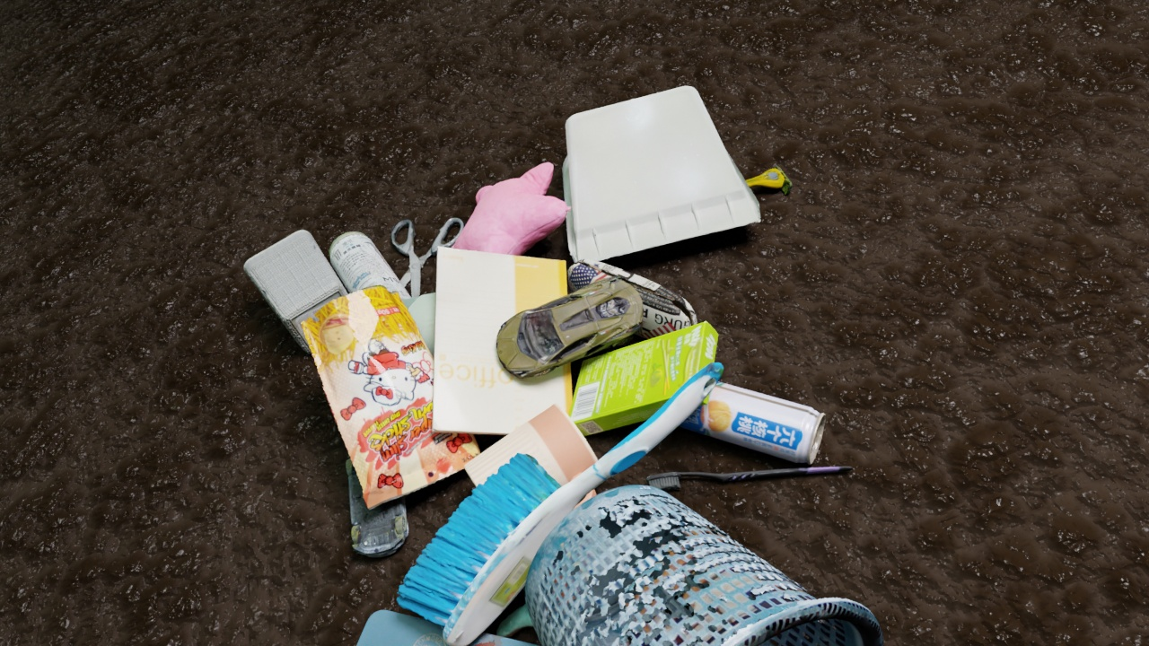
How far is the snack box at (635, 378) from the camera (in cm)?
80.7
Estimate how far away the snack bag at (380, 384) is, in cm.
82.7
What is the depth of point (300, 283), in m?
0.948
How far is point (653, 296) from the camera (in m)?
0.872
